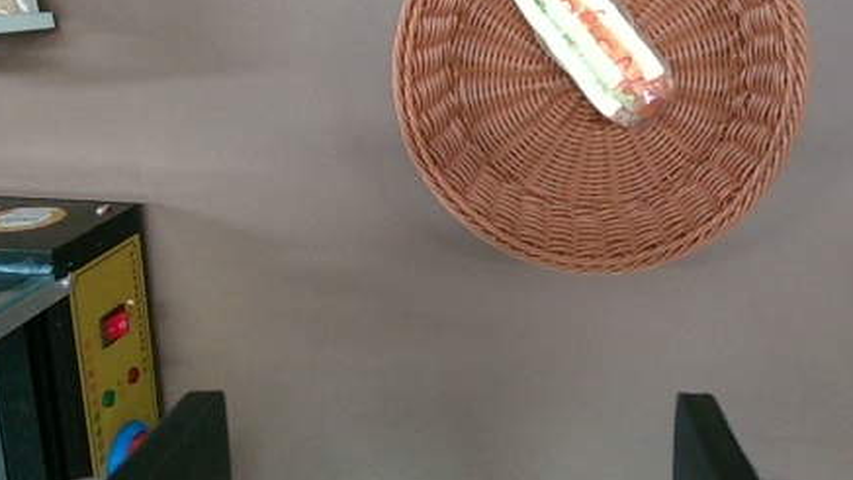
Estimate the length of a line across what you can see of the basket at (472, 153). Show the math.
Real size ≈ 29.1 cm
Edges: (394, 66), (808, 66)
Size in the image = 808 − 394 = 414 px
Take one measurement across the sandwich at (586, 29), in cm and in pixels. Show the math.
Real size ≈ 5.2 cm
Edges: (554, 56), (617, 4)
Size in the image = √((617 − 554)² + (56 − 4)²) = 82 px
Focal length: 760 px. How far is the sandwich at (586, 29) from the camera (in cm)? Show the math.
Depth = focal length × real size ÷ size in the image = 760 × 5.2 ÷ 82 = 48.2 cm
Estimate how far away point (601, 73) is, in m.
0.470
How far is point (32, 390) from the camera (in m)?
0.527
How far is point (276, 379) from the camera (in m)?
0.675
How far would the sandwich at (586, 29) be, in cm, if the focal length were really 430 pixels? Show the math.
Depth = focal length × real size ÷ size in the image = 430 × 5.2 ÷ 82 = 27.3 cm
